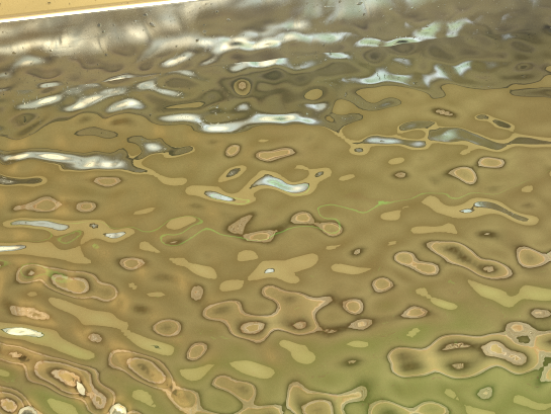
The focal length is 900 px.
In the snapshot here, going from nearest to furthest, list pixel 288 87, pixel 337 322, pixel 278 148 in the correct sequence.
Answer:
pixel 337 322 < pixel 278 148 < pixel 288 87

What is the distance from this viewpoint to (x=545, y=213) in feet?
3.29

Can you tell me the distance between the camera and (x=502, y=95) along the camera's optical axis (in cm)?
113

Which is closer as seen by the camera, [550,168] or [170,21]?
[550,168]

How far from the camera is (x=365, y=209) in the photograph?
101 cm

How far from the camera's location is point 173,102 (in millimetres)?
1150

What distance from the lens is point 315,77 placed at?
1173 millimetres

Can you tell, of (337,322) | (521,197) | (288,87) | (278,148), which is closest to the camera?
(337,322)

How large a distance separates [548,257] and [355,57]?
1.29 feet

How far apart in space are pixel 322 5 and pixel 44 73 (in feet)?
1.23

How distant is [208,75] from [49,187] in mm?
267

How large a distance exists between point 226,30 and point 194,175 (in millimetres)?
217

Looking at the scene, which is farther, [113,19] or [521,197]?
[113,19]

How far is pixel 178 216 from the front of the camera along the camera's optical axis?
102cm

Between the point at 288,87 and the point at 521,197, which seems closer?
the point at 521,197

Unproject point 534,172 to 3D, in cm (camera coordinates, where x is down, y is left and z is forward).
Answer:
(-4, -30, 104)

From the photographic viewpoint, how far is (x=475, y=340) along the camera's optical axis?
89cm

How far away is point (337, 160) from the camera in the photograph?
3.51 feet

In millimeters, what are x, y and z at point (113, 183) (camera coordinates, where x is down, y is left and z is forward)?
(-28, 191, 1057)

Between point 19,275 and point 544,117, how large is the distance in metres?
0.65

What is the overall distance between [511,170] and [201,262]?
1.23 ft

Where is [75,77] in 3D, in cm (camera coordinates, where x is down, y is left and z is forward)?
(-17, 27, 118)

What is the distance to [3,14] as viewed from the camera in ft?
3.62
